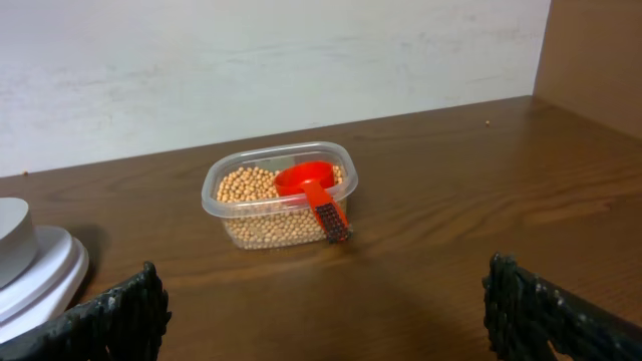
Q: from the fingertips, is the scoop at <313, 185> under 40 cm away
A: yes
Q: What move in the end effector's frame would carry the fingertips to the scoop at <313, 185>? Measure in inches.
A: left 0.2 in; down 2.4 in; forward 8.0 in
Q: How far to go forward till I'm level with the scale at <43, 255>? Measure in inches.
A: 7.3 in
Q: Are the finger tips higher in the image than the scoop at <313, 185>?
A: no
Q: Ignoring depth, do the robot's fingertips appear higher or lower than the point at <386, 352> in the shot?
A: higher
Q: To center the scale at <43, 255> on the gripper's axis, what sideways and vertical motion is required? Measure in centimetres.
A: left 27.3 cm; down 13.1 cm
